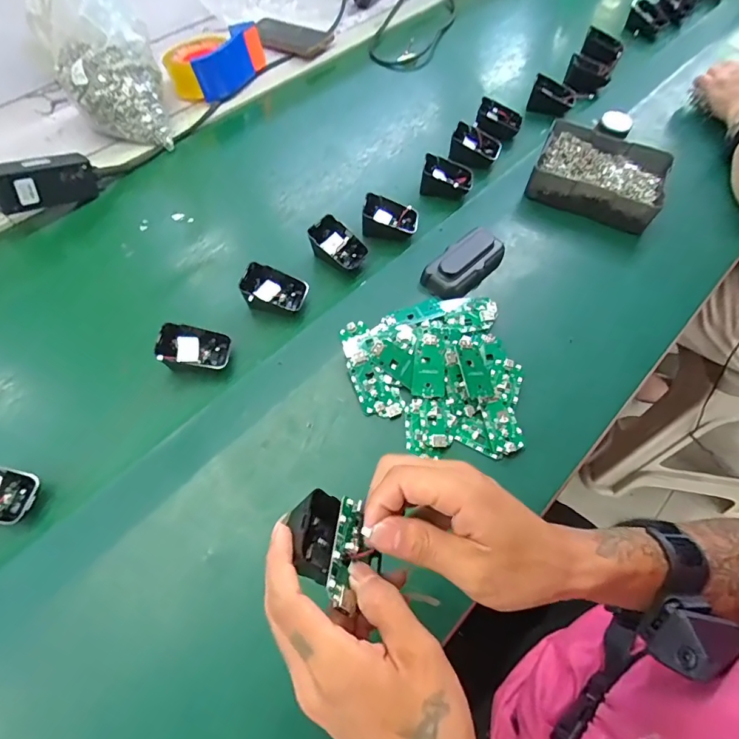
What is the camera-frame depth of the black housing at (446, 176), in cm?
59.5
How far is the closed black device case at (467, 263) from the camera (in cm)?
52.6
